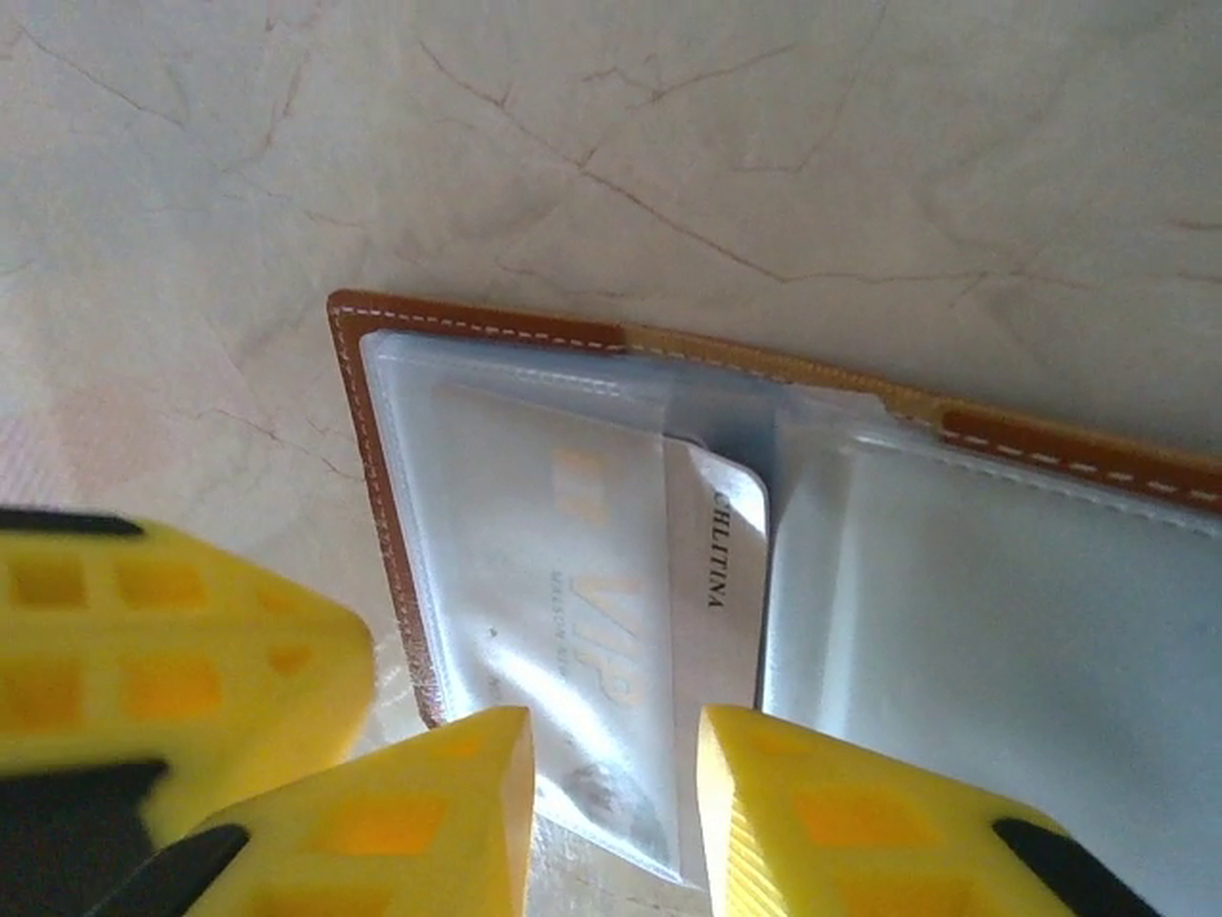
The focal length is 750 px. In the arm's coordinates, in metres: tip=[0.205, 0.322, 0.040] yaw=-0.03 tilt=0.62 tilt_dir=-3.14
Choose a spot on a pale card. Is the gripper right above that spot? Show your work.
Pale card: pixel (573, 610)
Going straight down, the gripper lands at: (689, 658)
Error right in the picture ≈ -0.021 m
Error up in the picture ≈ -0.001 m
Picture right, in the arm's axes = (cos(yaw), sin(yaw)) = (cos(-0.03), sin(-0.03)) = (1.000, -0.030)
Picture up, in the arm's axes = (-sin(yaw), cos(yaw)) = (0.030, 1.000)
Move = error right * picture right + error up * picture up = -0.021 * (1.000, -0.030) + (-0.001) * (0.030, 1.000) = (-0.021, 0.000) m
Target = tip + move = (0.205, 0.322) + (-0.021, 0.000) = (0.184, 0.322) m
Distance to move = sqrt((-0.021)^2 + 0.000^2) = 0.021 m
Lined up (within 0.02 m)? 0.021 >= 0.02, so no
